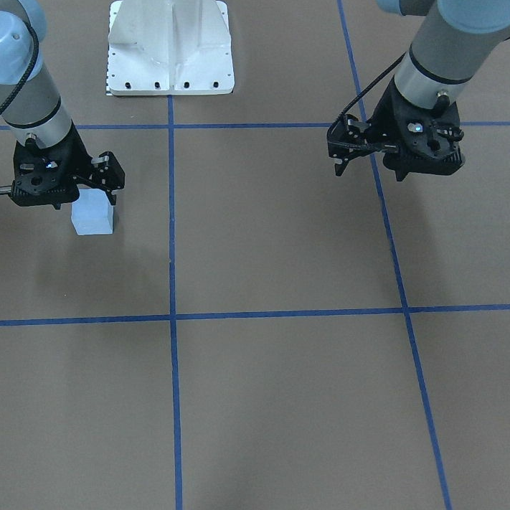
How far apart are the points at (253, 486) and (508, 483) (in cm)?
39.0
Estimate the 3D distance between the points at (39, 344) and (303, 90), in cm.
73.2
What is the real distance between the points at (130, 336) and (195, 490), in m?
0.254
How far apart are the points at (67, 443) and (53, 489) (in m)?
0.064
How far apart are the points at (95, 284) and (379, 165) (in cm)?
59.4
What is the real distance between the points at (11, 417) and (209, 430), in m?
0.303
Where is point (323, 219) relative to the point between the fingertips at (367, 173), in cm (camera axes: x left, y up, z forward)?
2.0, -5.4, 19.7
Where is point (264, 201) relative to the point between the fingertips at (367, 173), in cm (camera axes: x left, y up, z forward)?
12.9, -1.9, 20.4
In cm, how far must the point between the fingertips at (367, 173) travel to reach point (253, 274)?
26.3
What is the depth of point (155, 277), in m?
0.862
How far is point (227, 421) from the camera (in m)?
0.768
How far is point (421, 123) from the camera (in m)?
0.560
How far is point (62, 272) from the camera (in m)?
0.855
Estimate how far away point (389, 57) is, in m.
1.111
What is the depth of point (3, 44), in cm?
51.2
